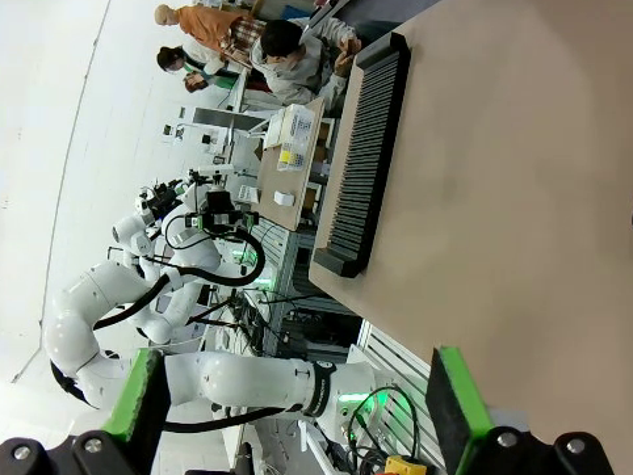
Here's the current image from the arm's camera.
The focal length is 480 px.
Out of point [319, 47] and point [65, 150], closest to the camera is point [319, 47].
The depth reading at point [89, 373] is 0.87 metres.
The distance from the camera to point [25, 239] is 4.51 metres.
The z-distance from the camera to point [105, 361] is 0.90 metres.
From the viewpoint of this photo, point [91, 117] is 4.59 metres away.
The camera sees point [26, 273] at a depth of 4.57 metres.
